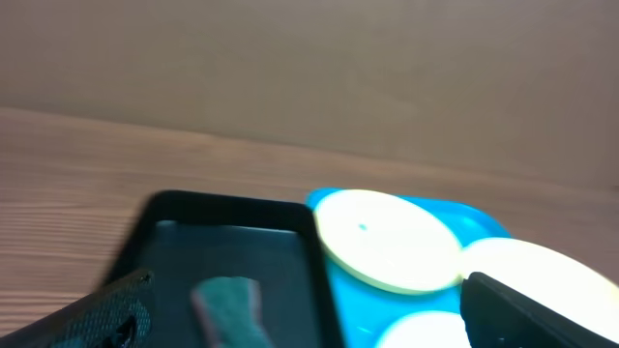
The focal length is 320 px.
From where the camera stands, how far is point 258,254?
34.1 centimetres

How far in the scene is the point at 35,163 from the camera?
407 millimetres

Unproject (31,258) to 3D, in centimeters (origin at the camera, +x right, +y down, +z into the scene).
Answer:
(-25.4, 7.6, 28.3)

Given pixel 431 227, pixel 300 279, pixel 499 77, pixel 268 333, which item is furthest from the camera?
pixel 499 77

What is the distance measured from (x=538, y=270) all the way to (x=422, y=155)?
336 millimetres

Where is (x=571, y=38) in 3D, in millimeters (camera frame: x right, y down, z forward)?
(503, -264, 600)

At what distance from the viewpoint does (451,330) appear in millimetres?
302

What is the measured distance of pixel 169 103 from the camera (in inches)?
22.37

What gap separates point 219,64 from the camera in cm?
54.6

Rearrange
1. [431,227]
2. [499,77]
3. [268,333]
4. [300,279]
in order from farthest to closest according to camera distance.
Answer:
[499,77]
[431,227]
[300,279]
[268,333]

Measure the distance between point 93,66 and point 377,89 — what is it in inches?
19.71

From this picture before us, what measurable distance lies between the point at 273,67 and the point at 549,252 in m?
0.505

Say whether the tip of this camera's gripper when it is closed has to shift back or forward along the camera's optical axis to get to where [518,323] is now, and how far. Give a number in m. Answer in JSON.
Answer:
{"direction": "back", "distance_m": 0.024}

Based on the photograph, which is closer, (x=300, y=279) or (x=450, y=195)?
(x=300, y=279)

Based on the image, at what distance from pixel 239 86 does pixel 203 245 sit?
33.2cm

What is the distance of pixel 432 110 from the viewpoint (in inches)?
25.13

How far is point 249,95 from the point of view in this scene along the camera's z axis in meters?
0.578

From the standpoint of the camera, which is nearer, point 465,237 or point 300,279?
point 300,279

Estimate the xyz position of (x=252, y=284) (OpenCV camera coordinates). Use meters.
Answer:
(-0.051, 0.097, 0.278)

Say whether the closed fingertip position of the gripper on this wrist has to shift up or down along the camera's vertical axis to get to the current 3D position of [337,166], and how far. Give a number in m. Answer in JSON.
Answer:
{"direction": "up", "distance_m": 0.049}

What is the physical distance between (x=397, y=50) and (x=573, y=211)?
48.8cm

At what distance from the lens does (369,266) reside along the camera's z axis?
361 millimetres

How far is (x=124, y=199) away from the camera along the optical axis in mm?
380

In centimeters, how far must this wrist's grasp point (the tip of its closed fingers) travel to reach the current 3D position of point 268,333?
19.9

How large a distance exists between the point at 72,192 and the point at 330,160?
40.0 cm

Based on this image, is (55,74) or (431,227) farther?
(55,74)

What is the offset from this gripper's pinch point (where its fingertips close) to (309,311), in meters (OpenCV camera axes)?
(-0.001, 0.094, 0.196)
